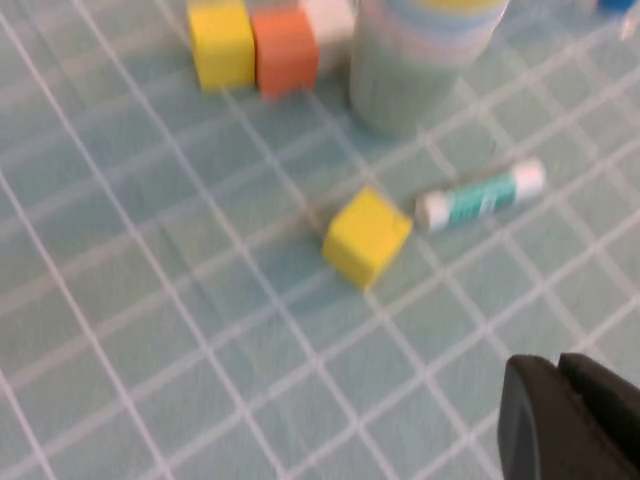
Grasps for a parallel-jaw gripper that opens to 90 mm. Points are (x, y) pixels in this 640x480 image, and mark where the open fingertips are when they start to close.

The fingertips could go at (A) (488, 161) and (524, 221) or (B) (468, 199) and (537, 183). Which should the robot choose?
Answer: A

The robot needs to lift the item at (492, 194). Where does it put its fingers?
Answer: [[453, 250], [506, 151]]

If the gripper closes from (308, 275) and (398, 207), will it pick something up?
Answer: Yes

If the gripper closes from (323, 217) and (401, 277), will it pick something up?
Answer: Yes

